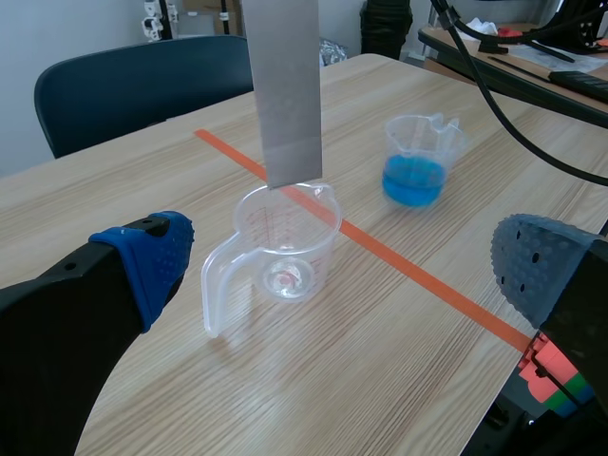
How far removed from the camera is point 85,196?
481mm

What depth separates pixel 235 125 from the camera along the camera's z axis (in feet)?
2.057

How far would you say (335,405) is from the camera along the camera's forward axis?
0.293 m

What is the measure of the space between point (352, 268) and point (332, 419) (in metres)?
0.158

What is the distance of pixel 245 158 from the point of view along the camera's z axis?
555 mm

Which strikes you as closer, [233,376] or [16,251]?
[233,376]

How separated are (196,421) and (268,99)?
0.239 metres

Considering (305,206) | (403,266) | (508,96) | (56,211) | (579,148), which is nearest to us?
(305,206)

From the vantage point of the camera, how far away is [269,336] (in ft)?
1.101

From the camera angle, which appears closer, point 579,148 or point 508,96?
point 579,148

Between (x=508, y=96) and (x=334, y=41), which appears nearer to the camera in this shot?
(x=508, y=96)

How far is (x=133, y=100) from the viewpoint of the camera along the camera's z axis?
0.662m

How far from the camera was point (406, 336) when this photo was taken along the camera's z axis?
13.37 inches

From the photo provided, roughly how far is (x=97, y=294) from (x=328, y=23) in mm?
2928

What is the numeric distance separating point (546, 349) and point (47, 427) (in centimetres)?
34.5

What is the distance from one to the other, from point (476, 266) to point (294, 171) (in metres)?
0.252

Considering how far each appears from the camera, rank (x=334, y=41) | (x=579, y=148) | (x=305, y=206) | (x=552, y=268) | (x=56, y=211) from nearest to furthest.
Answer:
(x=552, y=268)
(x=305, y=206)
(x=56, y=211)
(x=579, y=148)
(x=334, y=41)

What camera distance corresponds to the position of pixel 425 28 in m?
1.043

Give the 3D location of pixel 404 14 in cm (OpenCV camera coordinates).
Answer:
(61.9, -140.7, 236.4)

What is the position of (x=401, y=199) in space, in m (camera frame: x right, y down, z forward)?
(0.119, -0.045, 0.473)

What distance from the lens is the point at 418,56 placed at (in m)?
2.851

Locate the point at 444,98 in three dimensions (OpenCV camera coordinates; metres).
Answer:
(0.272, -0.272, 0.739)

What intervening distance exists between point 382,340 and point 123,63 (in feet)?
2.077
